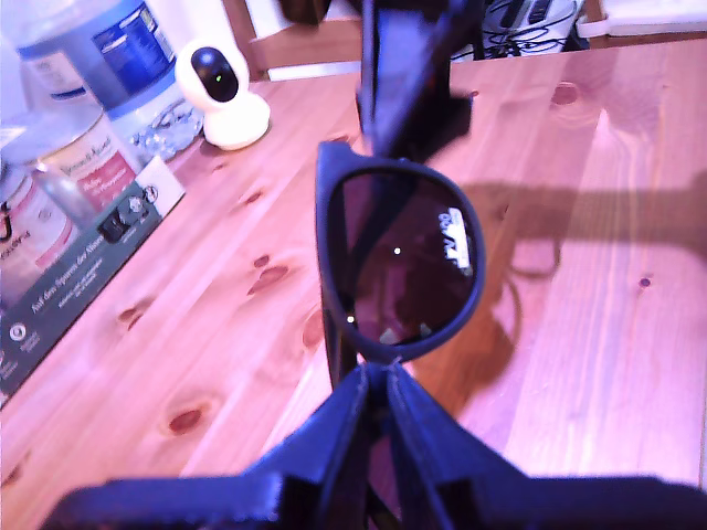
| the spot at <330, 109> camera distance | 24.0 inches |
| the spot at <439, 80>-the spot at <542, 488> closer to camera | the spot at <542, 488> |
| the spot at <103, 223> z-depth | 19.0 inches |
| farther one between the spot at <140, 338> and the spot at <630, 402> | the spot at <140, 338> |
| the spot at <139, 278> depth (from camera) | 18.9 inches |
